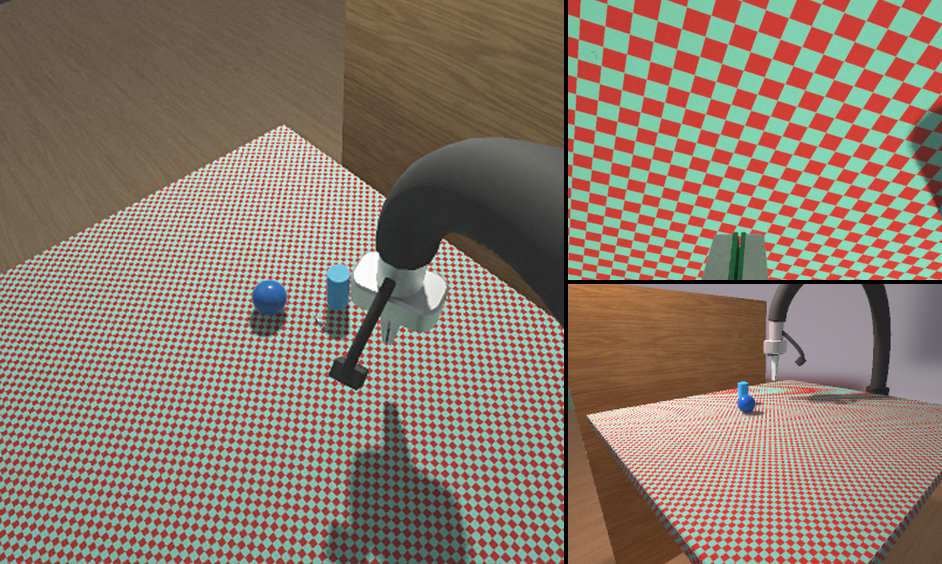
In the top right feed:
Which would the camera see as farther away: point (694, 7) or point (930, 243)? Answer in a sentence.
Of point (694, 7) and point (930, 243), the one sitting further away is point (930, 243).
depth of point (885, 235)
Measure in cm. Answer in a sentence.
The camera is separated from point (885, 235) by 22.1 cm.
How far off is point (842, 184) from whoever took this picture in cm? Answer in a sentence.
Relative to the camera, point (842, 184) sits at a depth of 19.5 cm.
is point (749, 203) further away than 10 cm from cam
yep
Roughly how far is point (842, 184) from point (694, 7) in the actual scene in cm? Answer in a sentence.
The segment joining point (842, 184) and point (694, 7) has a length of 10.8 cm.
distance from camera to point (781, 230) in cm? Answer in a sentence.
Along the camera's viewing axis, point (781, 230) is 22.1 cm out.
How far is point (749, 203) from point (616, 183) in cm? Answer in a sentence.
Measured point to point, point (749, 203) and point (616, 183) are 6.6 cm apart.
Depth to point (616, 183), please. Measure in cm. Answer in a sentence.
Measured from the camera, point (616, 183) is 20.1 cm away.
